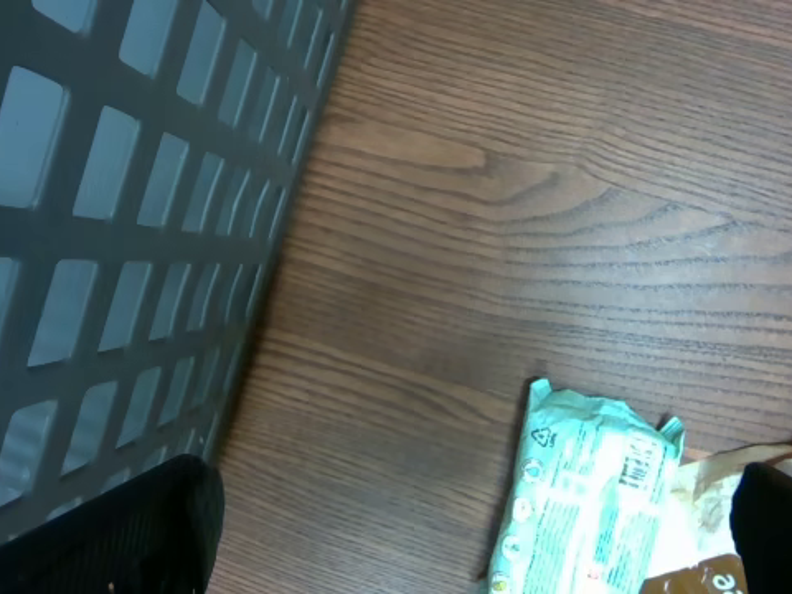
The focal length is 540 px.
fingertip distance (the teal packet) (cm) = 17.9
